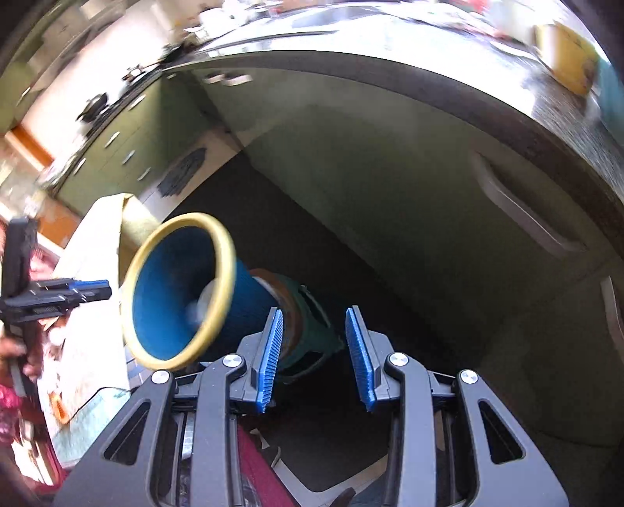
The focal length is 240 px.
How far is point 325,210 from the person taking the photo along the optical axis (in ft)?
2.586

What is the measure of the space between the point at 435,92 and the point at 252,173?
1.254 m

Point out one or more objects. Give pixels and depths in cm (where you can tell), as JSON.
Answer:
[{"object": "dark floor mat", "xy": [293, 242], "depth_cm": 99.2}, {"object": "dark countertop", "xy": [507, 101]}]

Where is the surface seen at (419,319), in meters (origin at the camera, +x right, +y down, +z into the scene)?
(0.367, 0.207, 0.720)

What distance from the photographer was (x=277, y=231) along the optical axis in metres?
1.041

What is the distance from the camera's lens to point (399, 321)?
0.739 meters

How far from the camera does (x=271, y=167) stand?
96.5 cm

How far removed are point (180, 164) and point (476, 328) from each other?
7.029 feet

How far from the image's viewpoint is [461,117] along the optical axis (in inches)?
5.79

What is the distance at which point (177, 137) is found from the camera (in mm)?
1542

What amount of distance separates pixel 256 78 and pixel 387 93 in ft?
1.067

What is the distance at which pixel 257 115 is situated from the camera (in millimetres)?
565

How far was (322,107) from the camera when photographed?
31.2 cm

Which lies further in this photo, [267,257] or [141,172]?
[141,172]

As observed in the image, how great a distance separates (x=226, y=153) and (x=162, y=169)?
2.136 feet

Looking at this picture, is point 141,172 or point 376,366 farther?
point 141,172

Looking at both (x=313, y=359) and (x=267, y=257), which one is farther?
(x=267, y=257)

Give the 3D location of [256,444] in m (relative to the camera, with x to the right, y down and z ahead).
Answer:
(-0.114, 0.409, 0.399)
